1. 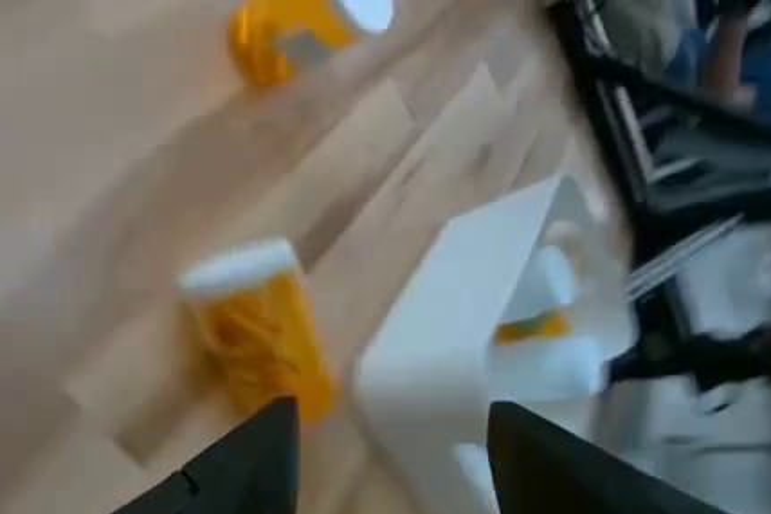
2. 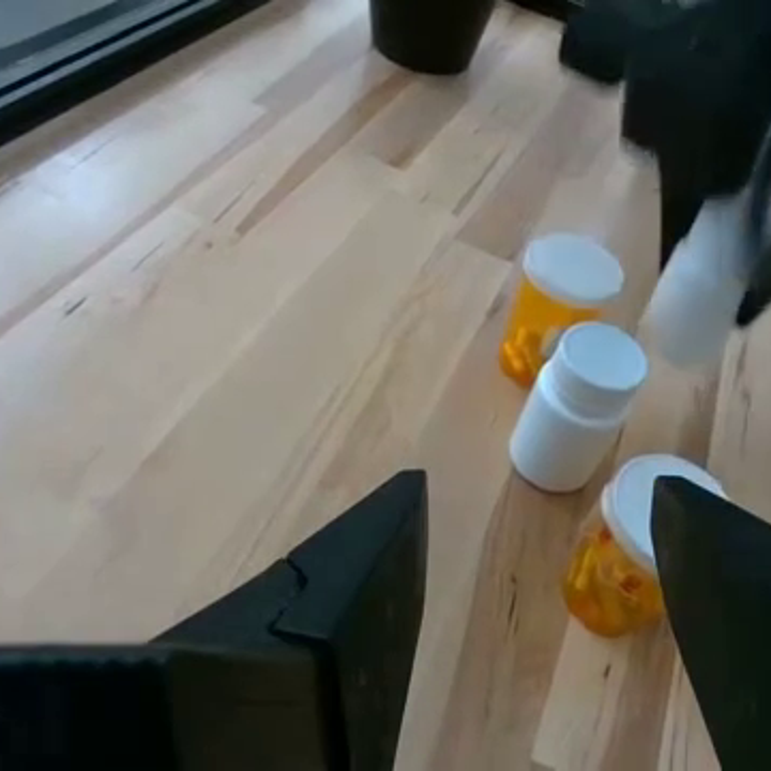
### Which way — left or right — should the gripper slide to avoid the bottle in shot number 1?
right

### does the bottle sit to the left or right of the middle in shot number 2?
right

